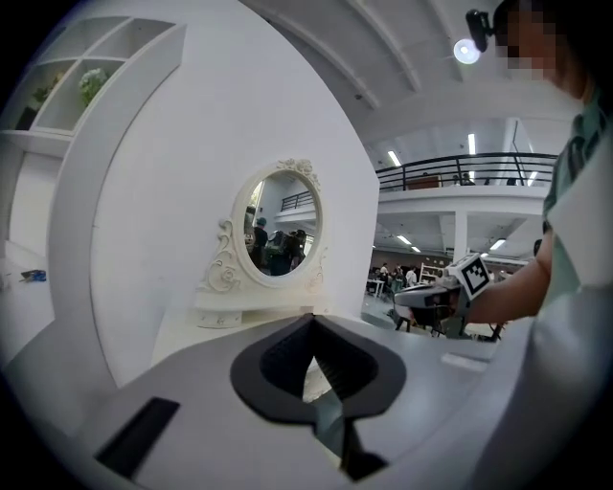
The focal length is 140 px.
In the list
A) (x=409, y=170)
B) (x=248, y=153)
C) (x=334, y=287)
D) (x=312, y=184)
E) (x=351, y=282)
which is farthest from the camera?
(x=409, y=170)

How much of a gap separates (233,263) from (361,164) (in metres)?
1.325

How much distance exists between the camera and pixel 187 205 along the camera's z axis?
47.0 centimetres

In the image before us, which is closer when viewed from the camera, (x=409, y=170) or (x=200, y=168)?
(x=200, y=168)

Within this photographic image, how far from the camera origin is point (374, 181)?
55.81 inches

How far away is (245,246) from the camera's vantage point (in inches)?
24.67

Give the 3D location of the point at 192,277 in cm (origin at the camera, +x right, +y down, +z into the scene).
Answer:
(-48.1, 13.4, 50.0)

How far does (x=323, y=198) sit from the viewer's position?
0.884m

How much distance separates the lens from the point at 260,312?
619 millimetres

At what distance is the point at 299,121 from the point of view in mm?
726

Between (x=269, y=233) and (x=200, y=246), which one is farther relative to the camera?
(x=269, y=233)

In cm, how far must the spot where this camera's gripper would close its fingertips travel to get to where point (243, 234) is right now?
59.0

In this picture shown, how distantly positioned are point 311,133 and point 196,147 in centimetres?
67.1

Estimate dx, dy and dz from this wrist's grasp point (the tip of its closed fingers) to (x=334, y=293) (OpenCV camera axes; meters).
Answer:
(0.184, 0.310, 0.932)

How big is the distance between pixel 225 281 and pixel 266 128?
78.2cm

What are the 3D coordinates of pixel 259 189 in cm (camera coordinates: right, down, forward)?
(-23.8, -26.7, 64.5)

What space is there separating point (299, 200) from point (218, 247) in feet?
1.618

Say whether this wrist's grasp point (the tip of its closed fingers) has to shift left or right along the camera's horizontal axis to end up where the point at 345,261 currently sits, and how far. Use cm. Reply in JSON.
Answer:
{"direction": "right", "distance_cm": 27.3}

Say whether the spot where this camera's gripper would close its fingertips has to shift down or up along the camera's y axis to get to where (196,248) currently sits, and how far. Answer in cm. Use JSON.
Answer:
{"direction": "up", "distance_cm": 3.9}

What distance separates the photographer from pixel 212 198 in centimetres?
52.5

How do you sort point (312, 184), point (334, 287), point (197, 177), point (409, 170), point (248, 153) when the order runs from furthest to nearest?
point (409, 170)
point (334, 287)
point (312, 184)
point (248, 153)
point (197, 177)

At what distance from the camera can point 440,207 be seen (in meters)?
2.157

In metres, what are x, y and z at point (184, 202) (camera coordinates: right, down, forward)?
(-0.497, -0.170, 0.461)

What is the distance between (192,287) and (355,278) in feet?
3.834

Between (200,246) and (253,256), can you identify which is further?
(253,256)

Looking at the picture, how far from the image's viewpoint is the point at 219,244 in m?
0.556

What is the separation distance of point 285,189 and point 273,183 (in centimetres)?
7.9
